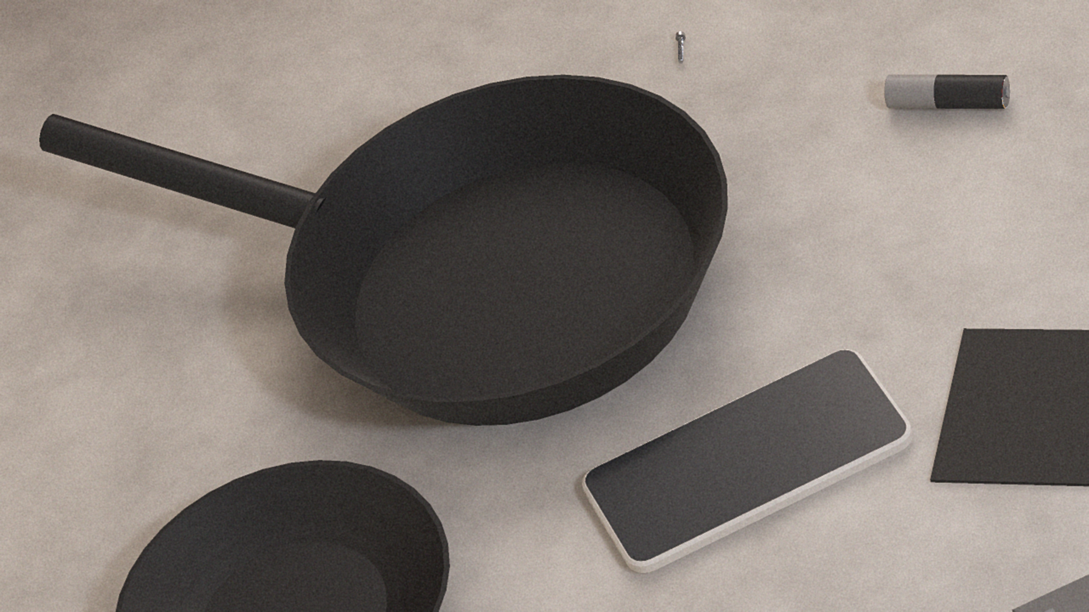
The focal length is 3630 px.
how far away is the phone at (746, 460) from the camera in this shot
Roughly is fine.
1.8 m
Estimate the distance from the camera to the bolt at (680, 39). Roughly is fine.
2.0 m
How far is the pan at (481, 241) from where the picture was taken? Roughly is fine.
2.0 m
